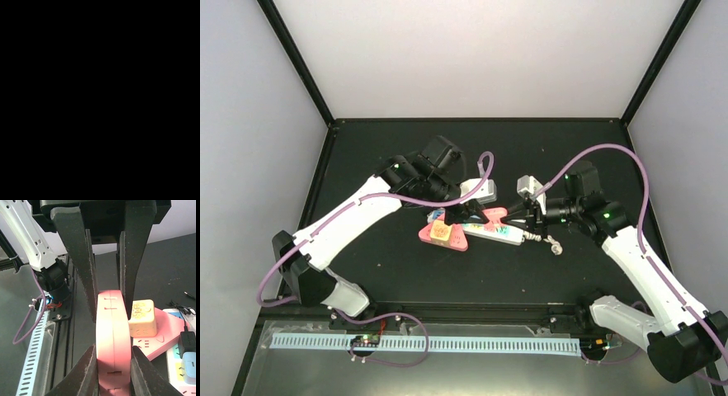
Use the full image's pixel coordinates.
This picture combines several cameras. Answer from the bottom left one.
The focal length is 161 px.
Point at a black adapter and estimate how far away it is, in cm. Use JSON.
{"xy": [188, 341], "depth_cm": 29.1}
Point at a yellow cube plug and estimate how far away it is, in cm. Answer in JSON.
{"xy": [143, 318], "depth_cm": 30.0}
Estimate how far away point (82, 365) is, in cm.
7.3
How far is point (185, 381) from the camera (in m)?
0.28
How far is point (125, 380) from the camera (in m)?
0.08
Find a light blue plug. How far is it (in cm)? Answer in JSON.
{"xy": [193, 368], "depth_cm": 26.4}
